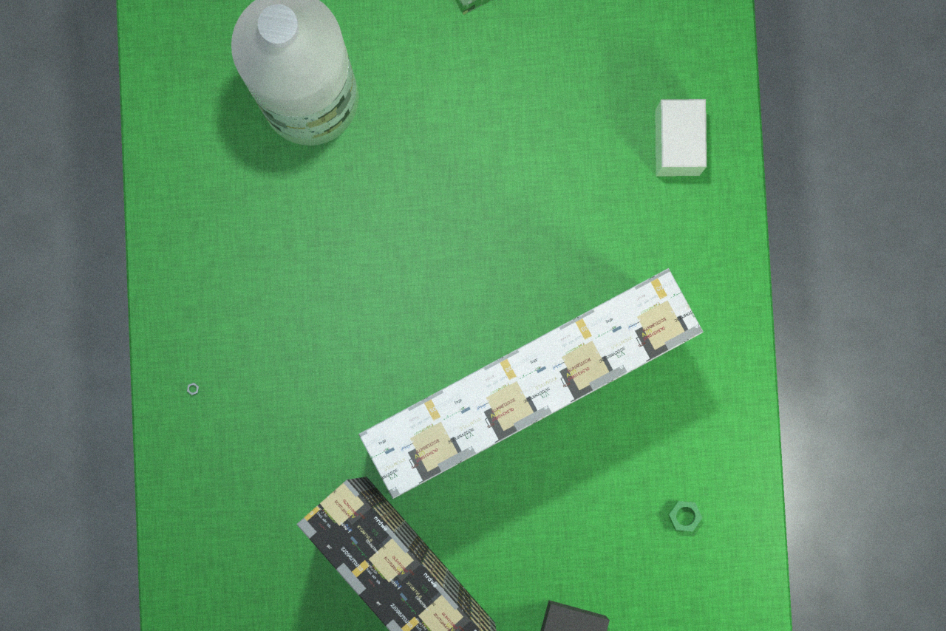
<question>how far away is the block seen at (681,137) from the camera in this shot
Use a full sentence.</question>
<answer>The camera sees the block seen at (681,137) at a depth of 5.8 ft.</answer>
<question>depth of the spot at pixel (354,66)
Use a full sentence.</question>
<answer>Judging by eye, the spot at pixel (354,66) is 6.1 ft from the camera.</answer>
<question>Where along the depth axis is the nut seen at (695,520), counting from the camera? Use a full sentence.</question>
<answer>From the viewpoint of this photo, the nut seen at (695,520) is 5.9 ft away.</answer>
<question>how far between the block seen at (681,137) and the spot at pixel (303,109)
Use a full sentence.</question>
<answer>The block seen at (681,137) and the spot at pixel (303,109) sit about 1.1 ft from each other.</answer>
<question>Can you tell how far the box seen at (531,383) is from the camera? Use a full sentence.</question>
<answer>The camera's distance to the box seen at (531,383) comes out to 5.3 ft.</answer>
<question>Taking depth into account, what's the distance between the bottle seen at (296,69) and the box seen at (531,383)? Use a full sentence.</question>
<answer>The bottle seen at (296,69) and the box seen at (531,383) sit about 1.0 ft from each other.</answer>
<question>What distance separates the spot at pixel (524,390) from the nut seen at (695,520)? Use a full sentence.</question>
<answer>Between the spot at pixel (524,390) and the nut seen at (695,520), the distance is 0.9 ft.</answer>
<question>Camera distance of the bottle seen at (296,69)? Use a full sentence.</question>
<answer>The z-distance from the camera to the bottle seen at (296,69) is 5.2 ft.</answer>
